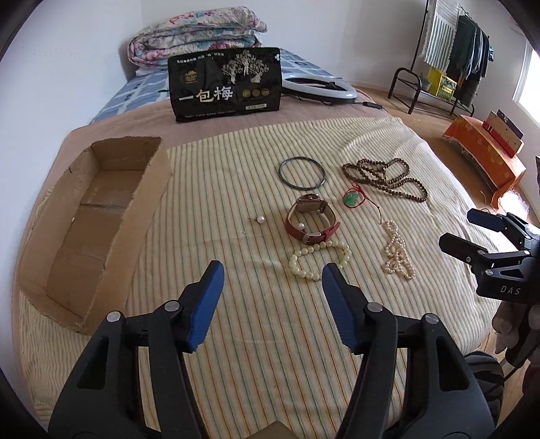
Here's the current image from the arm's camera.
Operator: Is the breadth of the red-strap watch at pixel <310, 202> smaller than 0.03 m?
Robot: no
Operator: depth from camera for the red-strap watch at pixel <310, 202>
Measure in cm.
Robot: 24.3 cm
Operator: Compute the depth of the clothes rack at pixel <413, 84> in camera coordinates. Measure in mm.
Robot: 1325 mm
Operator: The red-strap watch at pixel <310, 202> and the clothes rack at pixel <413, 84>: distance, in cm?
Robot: 206.5 cm
